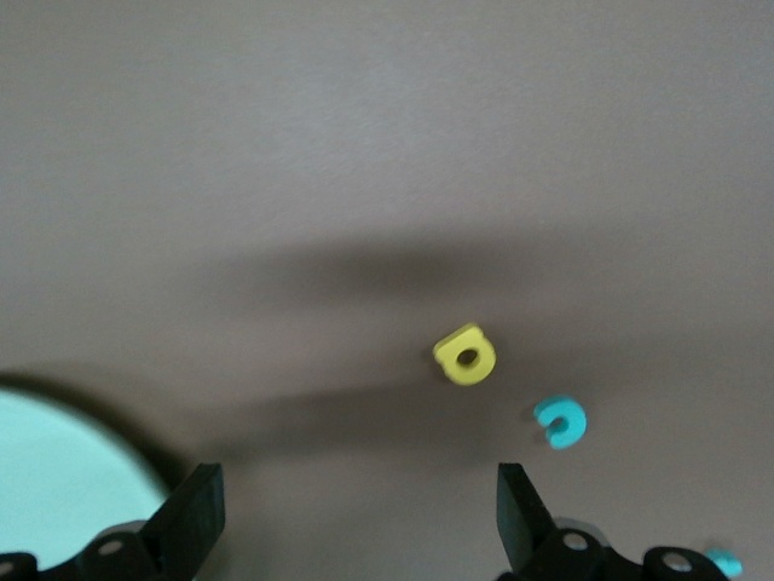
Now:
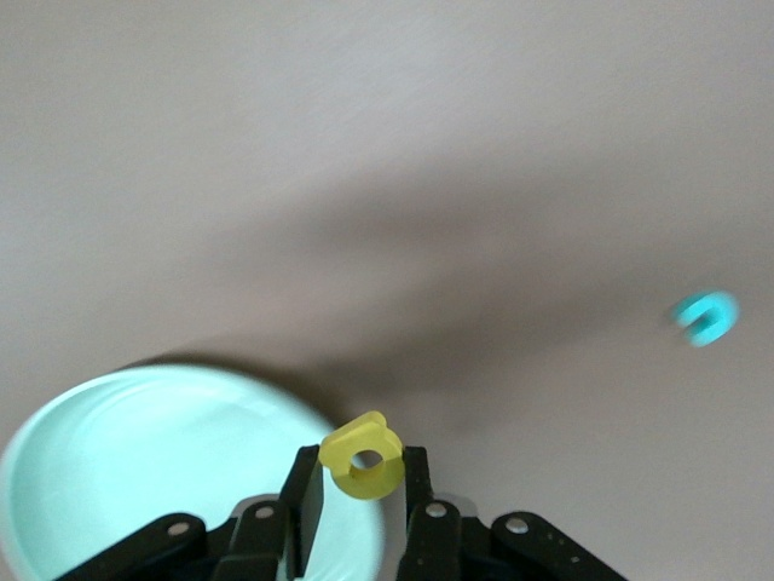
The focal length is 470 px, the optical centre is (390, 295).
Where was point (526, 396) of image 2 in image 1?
[383, 473]
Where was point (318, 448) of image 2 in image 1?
on the gripper
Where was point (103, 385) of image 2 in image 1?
out of view
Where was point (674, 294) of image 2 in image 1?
[537, 393]
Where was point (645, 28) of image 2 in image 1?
[529, 139]
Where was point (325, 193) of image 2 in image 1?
[203, 236]
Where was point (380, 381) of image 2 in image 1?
[234, 436]
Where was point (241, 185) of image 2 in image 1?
[117, 213]
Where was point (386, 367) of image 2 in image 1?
[242, 422]
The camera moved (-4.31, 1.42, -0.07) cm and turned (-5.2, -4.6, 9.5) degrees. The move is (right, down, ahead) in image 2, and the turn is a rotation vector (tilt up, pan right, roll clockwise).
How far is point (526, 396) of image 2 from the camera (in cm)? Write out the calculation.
Same point in image 1: (383, 473)
Lens distortion: small
Corrected for the turn = (383, 473) rotated by (5.2, 4.6, -9.5) degrees = (446, 422)
Shift in x = 446 − 526 = -80 px
Pixels from centre = 446 − 390 = 56 px
Depth = (focal length × move right − pixels from centre × move ahead) / shift = (470 × (-4.31) − 56 × (-0.07)) / (-80) = (-2025.7 − (-3.92)) / (-80) = -2021.78 / (-80) = 25.3 cm
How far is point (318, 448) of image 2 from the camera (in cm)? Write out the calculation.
Same point in image 1: it moves with the camera, so can't triangulate
Depth by eye ≈ 15.8 cm
